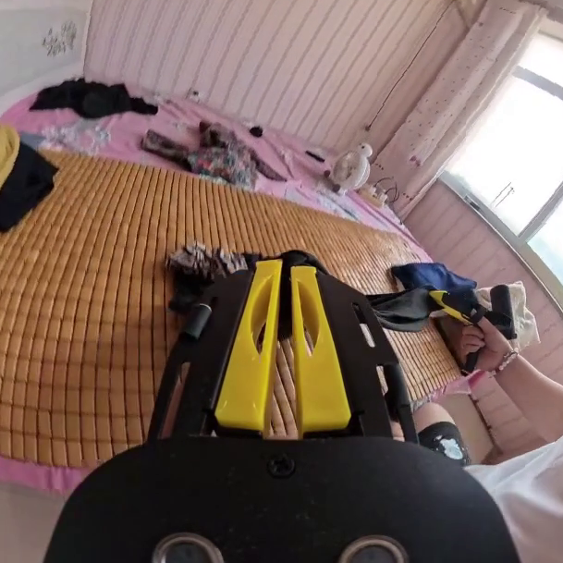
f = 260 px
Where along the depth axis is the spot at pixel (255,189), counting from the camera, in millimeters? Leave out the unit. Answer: 951
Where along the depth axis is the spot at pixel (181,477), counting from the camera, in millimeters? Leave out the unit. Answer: 46
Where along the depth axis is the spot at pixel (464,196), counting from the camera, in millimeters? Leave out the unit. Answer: 1656
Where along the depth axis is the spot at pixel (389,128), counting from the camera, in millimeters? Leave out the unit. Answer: 2044
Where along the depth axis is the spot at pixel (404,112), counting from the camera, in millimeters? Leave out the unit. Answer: 1922
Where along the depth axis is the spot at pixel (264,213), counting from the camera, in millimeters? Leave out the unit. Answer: 862
